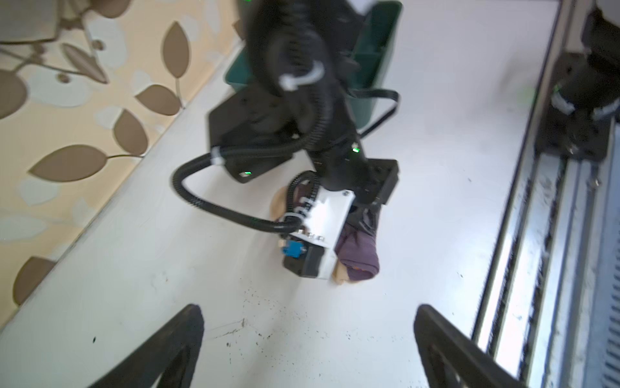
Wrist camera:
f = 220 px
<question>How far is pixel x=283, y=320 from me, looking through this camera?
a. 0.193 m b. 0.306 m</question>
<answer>b</answer>
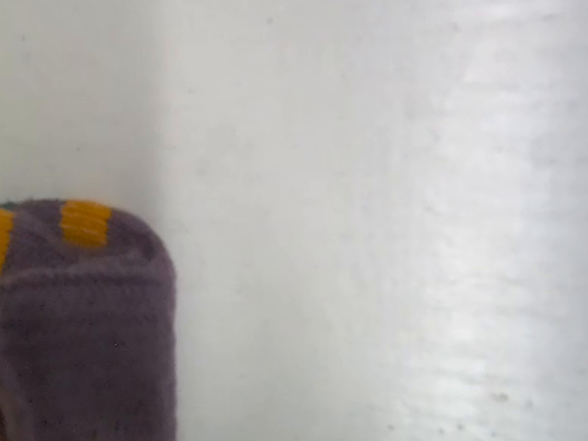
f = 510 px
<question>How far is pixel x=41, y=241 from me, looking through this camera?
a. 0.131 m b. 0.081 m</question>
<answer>b</answer>
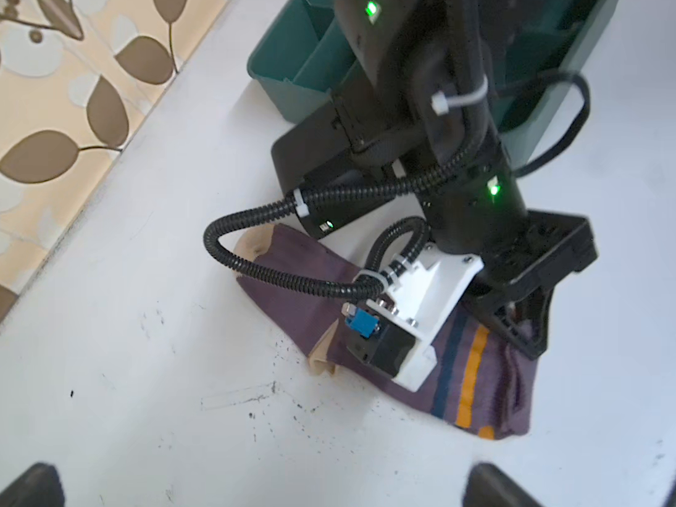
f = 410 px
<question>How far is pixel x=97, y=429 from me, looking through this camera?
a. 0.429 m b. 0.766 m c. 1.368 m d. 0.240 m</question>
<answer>a</answer>
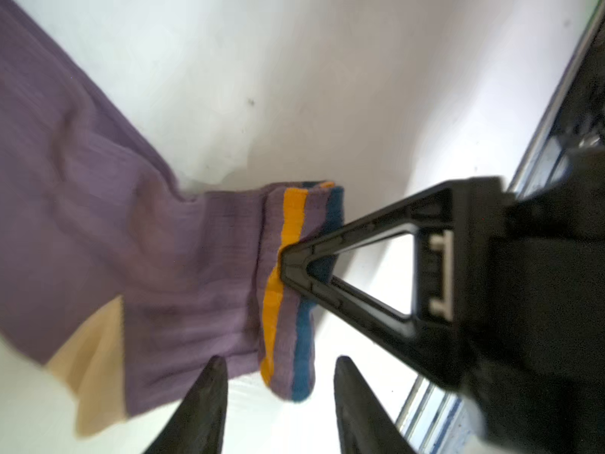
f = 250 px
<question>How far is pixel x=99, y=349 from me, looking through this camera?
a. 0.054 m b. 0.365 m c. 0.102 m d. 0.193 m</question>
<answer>c</answer>
